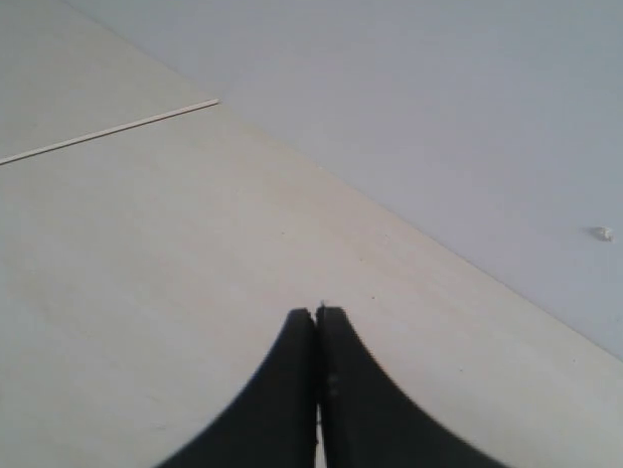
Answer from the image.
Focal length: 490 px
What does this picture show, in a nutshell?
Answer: It shows a dark gripper in front of a nearly bare pale surface, with a thin strip on the left and a plain grey area beyond the edge.
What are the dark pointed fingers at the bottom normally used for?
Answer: They are normally used for gripping and picking up objects.
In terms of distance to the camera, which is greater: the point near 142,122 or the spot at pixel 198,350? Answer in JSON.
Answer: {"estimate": "point near 142,122"}
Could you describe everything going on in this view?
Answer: A mostly empty, pale beige surface meets a plain greyish area along a diagonal edge. A thin light-coloured strip lies at the upper left, and a small whitish bit sits on the grey area at the right. Dark, blurry gripper fingers come to a point at the bottom of the view.
